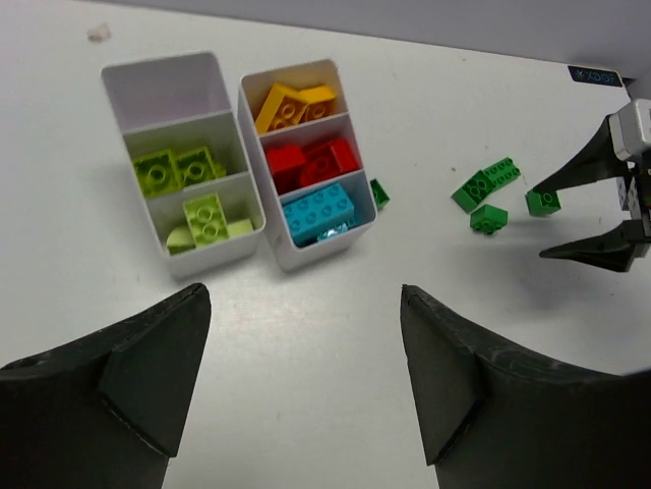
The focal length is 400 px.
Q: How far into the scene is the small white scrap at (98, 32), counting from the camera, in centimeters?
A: That's 47.0 centimeters.
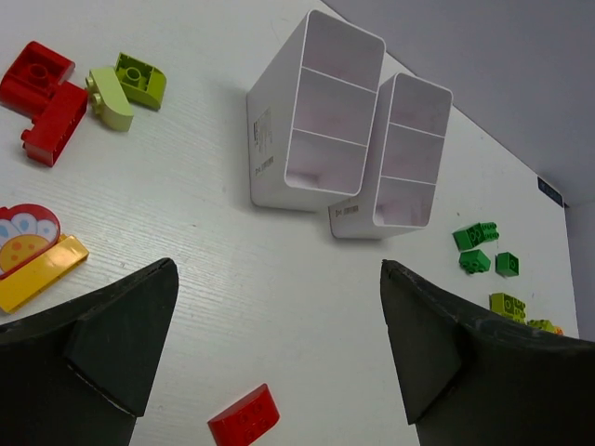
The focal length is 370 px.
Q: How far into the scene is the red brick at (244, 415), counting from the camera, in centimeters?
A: That's 32.0 centimeters.
